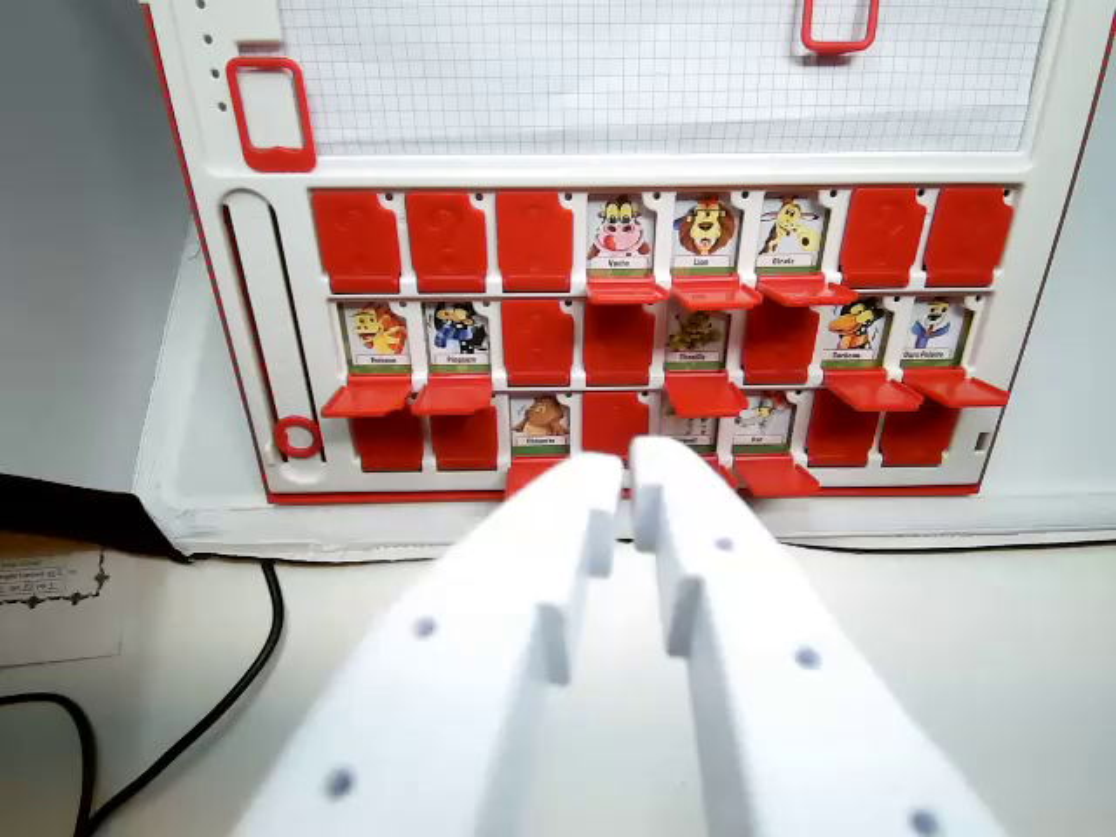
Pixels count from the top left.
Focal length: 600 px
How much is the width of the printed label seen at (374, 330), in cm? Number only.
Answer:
2.6
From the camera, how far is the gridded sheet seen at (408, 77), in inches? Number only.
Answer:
7.9
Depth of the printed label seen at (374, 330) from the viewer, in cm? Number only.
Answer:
24.4
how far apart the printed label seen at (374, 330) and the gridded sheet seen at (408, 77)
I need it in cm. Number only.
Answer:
9.3
